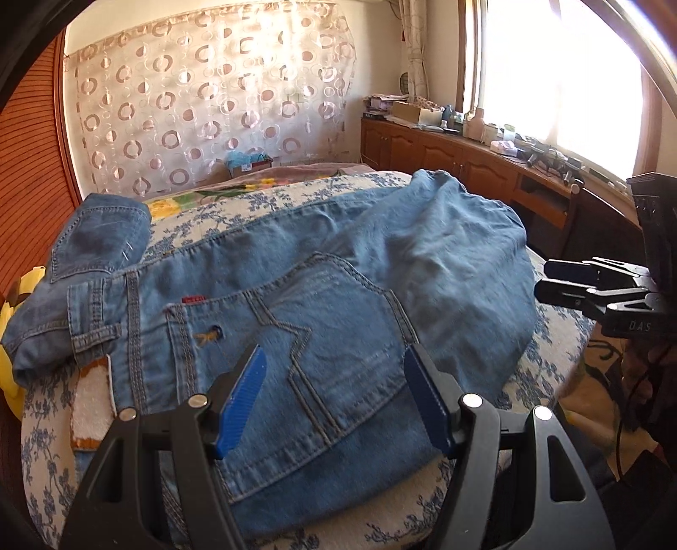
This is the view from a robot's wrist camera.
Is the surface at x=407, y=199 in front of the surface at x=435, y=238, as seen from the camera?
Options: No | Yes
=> No
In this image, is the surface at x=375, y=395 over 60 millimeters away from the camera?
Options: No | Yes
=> Yes
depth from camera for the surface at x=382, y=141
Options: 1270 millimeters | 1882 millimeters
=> 1882 millimeters
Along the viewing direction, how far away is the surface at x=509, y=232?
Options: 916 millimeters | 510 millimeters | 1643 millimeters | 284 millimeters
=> 284 millimeters
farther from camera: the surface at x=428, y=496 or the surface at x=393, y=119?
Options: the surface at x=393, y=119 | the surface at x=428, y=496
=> the surface at x=393, y=119
